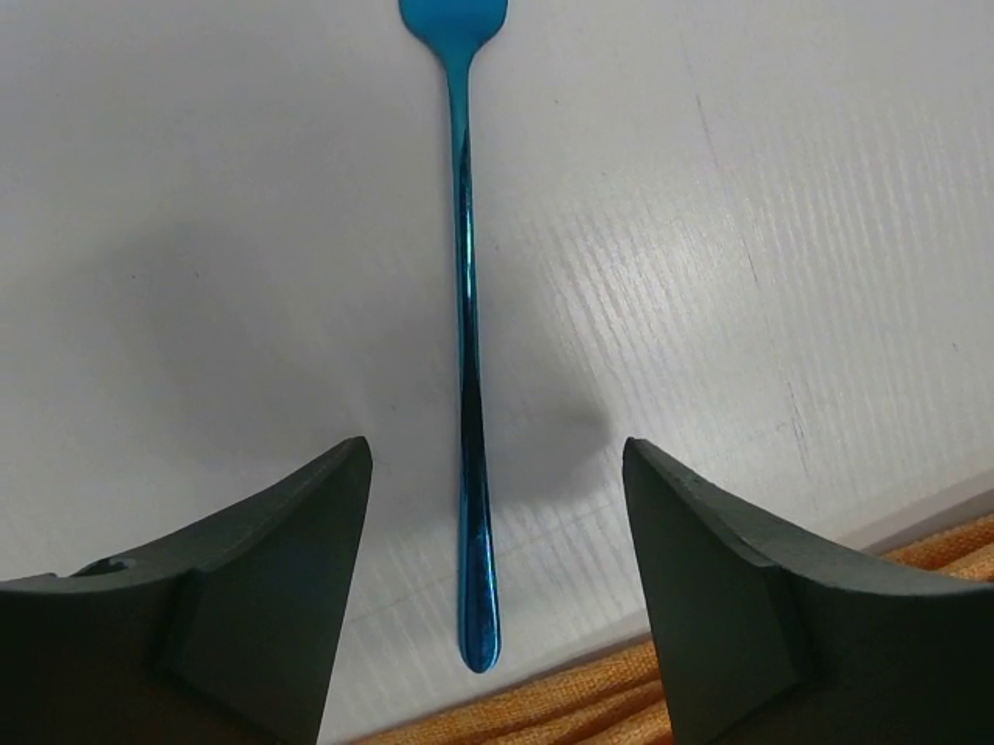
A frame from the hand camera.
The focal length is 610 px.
Lateral offset direction of the orange cloth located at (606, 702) relative to the TCP: left or right?
Answer:
Right
Quick one: depth of the orange cloth? No need to be exact. Don't use digits.
Answer:
Seventeen centimetres
